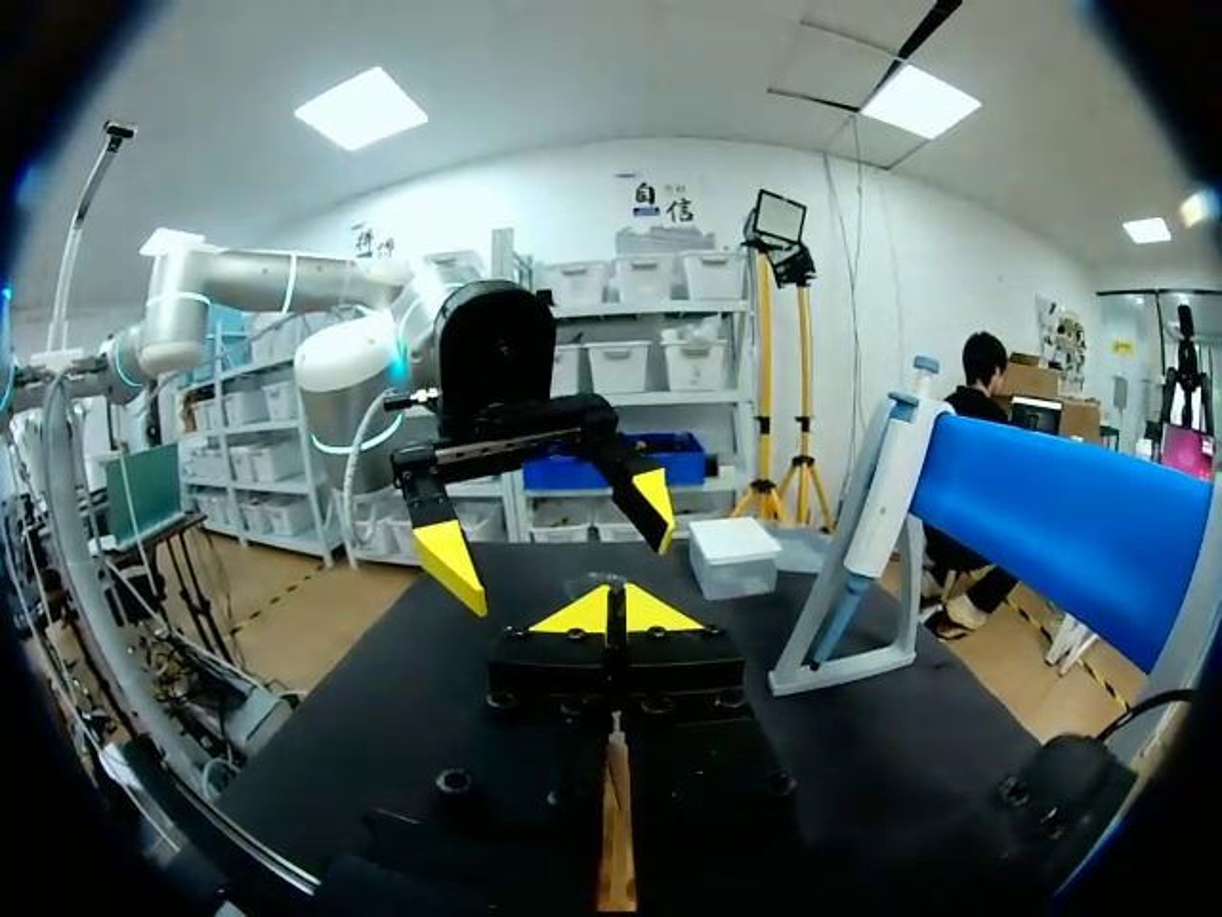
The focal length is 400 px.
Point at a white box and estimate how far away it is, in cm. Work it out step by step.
Position in the image: (621, 362)
Edges: (590, 366), (646, 366)
Size in the image = 646 - 590 = 56 px
Real size: about 25.1 cm
Distance = focal length * real size / size in the image = 400 * 25.1 / 56 = 179.3 cm
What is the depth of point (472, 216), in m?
2.182
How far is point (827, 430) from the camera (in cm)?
230.8
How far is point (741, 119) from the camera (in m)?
1.741
